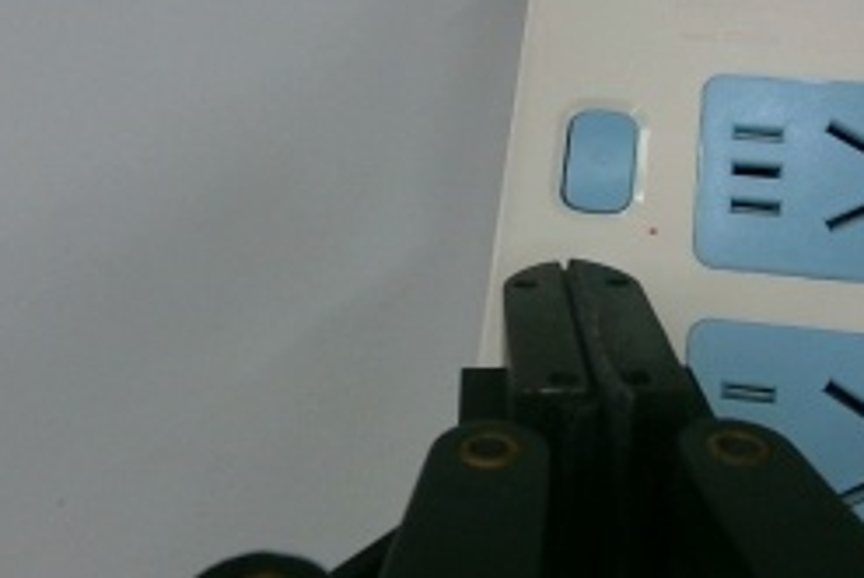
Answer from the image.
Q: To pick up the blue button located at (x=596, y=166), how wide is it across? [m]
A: Around 0.012 meters across.
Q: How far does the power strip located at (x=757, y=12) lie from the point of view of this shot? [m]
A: 0.133 meters, roughly.
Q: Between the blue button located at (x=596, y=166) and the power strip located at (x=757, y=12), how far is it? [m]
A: Roughly 0.041 meters.
